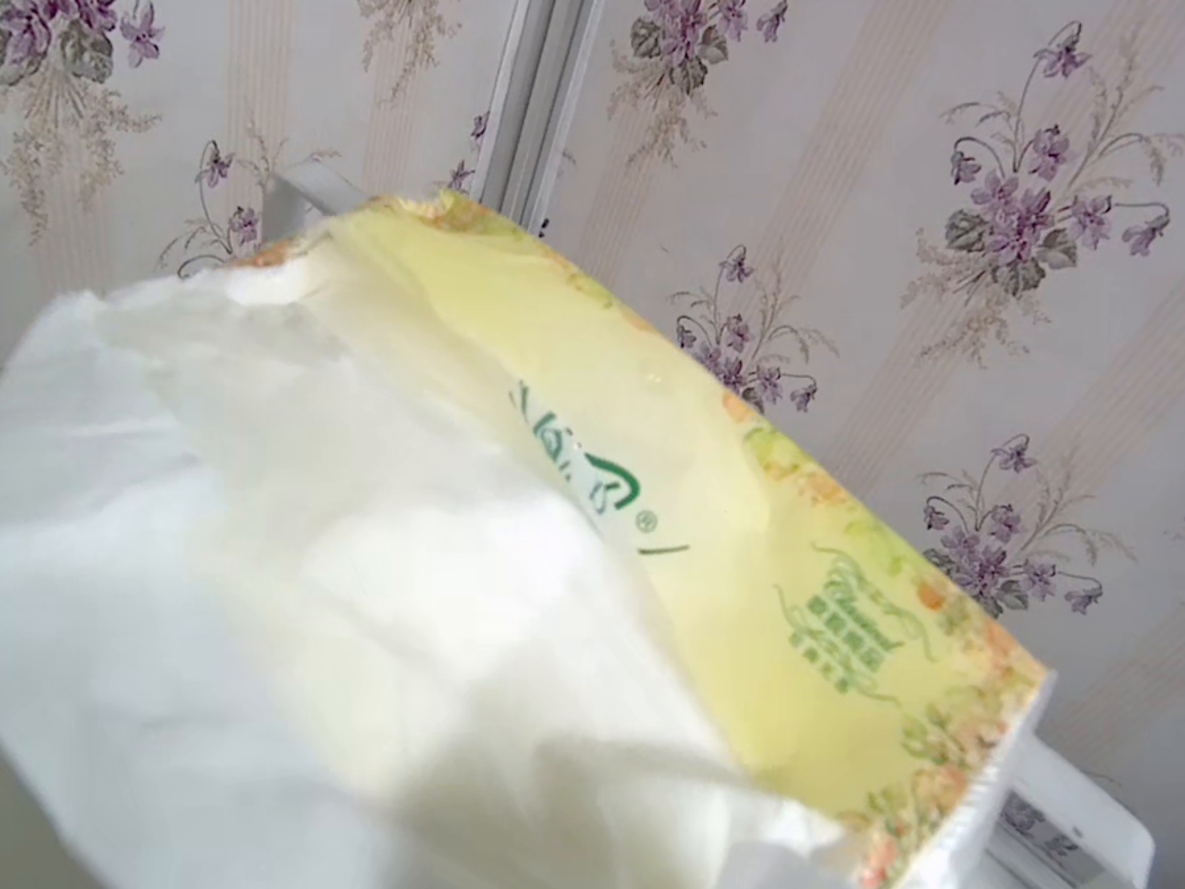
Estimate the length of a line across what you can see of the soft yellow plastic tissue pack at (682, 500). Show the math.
True size ≈ 13.2 cm
Edge pixels: (404, 200), (960, 801)
Size in the image = √((960 - 404)² + (801 - 200)²) = 819 px
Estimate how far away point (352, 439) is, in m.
0.115
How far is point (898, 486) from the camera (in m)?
0.610
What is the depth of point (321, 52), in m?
0.509
